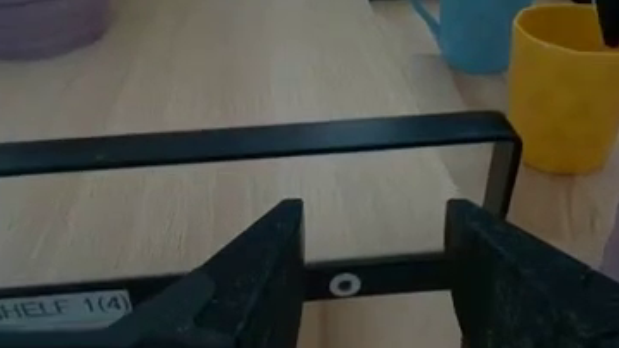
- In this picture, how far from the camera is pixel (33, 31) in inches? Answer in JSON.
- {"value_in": 8.5}
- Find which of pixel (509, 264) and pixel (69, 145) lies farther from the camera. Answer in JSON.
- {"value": "pixel (69, 145)"}
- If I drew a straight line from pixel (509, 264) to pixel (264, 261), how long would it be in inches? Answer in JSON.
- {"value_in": 1.3}
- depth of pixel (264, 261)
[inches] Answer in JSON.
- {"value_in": 3.1}
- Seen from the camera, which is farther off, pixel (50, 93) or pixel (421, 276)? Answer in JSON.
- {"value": "pixel (50, 93)"}
